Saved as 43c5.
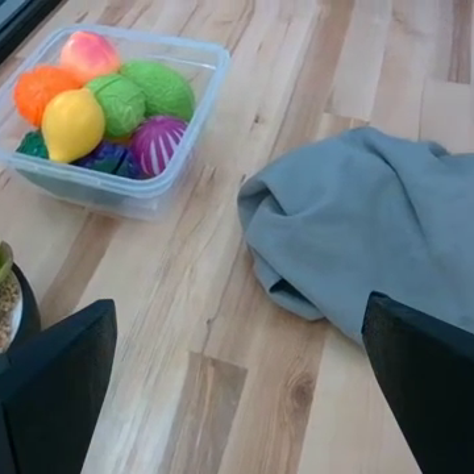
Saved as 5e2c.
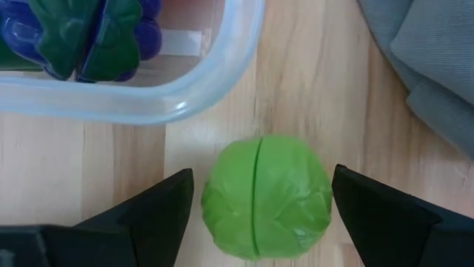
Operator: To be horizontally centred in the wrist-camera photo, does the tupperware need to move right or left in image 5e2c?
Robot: right
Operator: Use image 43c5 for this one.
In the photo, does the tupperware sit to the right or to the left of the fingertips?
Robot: left
